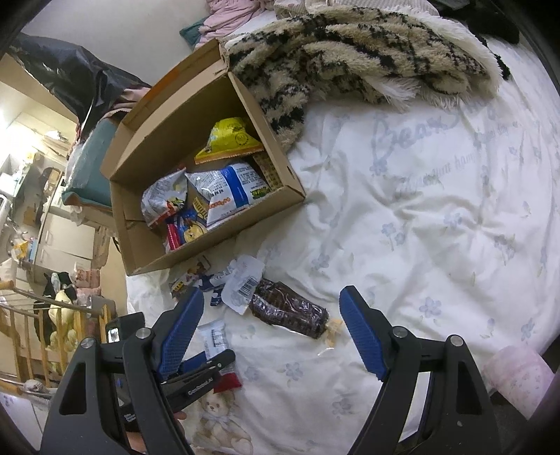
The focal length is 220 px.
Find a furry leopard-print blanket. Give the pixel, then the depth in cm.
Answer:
[350, 63], 19.4 cm

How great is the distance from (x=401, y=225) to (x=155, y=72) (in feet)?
5.727

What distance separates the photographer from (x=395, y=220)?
20.4cm

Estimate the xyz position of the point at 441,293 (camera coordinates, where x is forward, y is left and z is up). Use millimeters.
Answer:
(155, -166, -59)

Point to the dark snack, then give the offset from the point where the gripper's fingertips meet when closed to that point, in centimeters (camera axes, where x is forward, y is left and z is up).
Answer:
(289, 309), offset (10.0, -1.9, -4.9)

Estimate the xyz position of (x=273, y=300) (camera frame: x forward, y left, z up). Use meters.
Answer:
(0.238, -0.003, -0.077)

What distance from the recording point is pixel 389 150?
21.8 cm

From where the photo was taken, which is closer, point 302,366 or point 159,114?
point 302,366

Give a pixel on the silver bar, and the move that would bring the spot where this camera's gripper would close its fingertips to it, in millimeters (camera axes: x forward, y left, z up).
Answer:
(215, 337), offset (144, 80, -113)

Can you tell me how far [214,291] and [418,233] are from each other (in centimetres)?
27.3

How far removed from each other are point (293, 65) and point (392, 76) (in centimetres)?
14.8

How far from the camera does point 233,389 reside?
233 mm

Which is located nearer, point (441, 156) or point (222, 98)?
point (441, 156)

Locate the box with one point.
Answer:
(216,241)

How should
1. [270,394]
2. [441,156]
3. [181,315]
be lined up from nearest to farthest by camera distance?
[181,315]
[441,156]
[270,394]

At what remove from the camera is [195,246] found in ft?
0.874

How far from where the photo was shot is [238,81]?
228 millimetres

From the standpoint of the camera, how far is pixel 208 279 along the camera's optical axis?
306 mm

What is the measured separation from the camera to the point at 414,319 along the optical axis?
164 millimetres

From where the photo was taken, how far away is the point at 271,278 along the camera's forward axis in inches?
10.24

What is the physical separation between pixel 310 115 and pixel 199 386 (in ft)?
1.255
